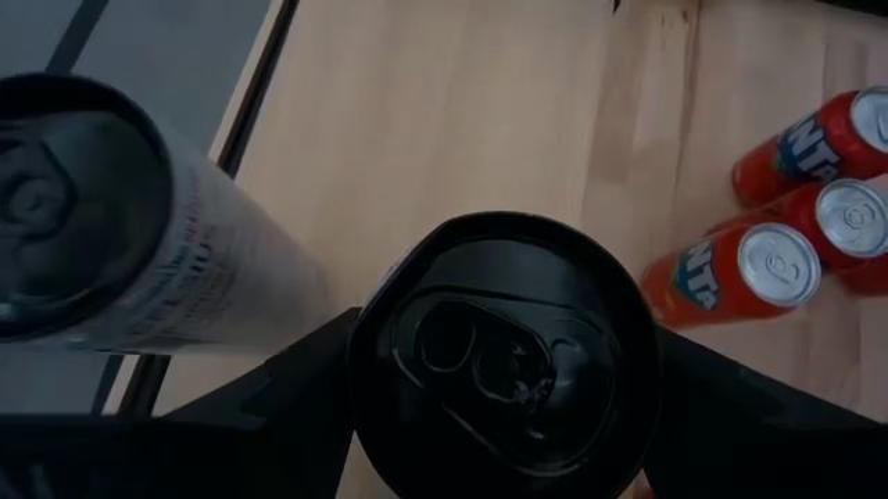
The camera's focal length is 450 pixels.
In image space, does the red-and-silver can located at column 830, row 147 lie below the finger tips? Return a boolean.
false
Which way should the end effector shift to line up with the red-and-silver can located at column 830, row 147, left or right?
right
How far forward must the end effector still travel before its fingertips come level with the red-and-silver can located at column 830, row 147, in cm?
23.6 cm
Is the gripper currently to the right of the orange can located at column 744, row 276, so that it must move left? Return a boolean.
false
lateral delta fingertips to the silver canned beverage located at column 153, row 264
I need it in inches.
left: 2.6 in
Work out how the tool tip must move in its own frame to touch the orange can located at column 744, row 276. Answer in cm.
right: 17.7 cm, down: 5.4 cm and forward: 16.4 cm
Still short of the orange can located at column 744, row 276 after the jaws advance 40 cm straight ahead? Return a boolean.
false
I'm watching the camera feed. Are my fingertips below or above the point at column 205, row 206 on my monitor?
below
